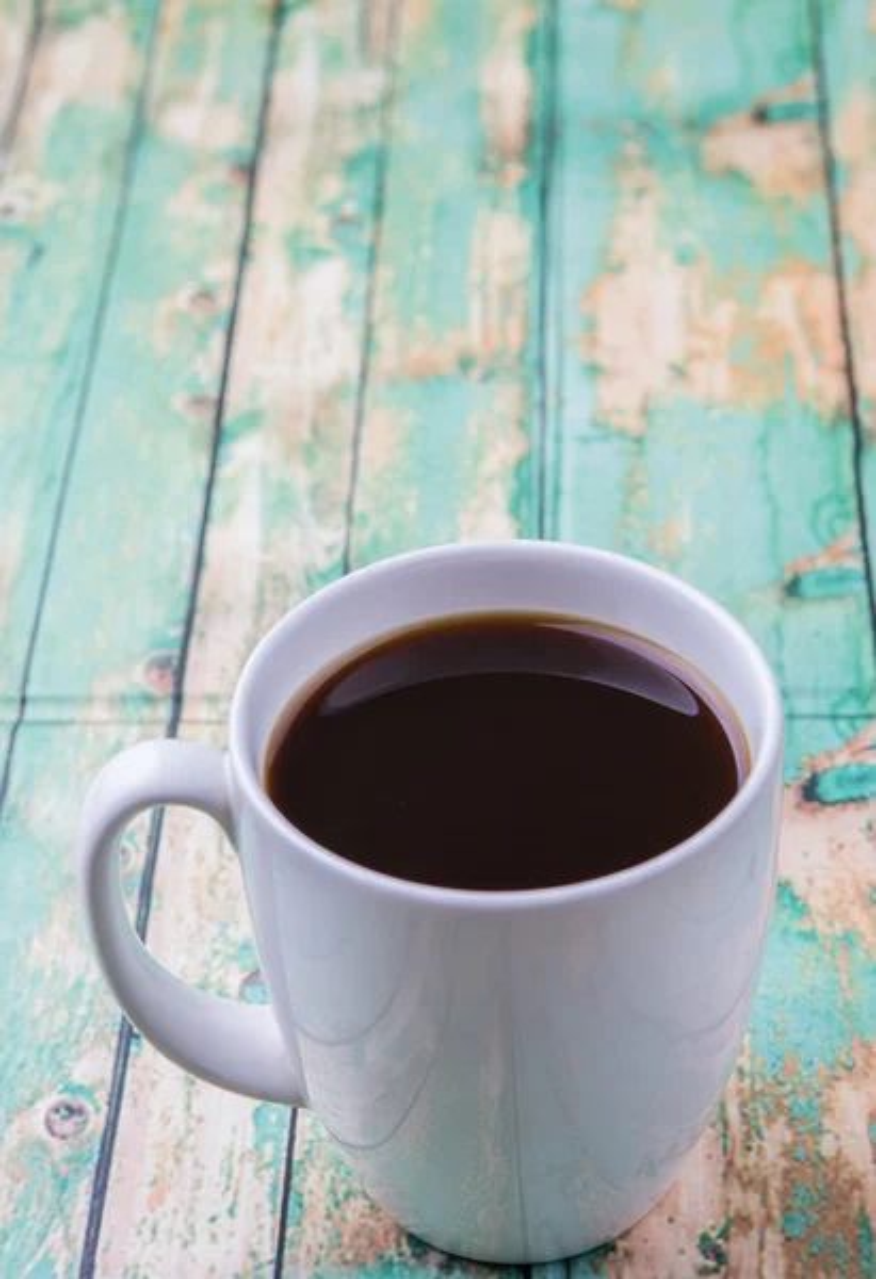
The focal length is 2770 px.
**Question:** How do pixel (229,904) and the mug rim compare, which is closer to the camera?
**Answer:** The mug rim

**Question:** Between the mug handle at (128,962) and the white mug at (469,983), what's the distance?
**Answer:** Around 6.9 cm

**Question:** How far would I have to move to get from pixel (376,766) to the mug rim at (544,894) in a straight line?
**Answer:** Around 5.8 cm

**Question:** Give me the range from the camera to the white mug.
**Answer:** Around 43.2 cm

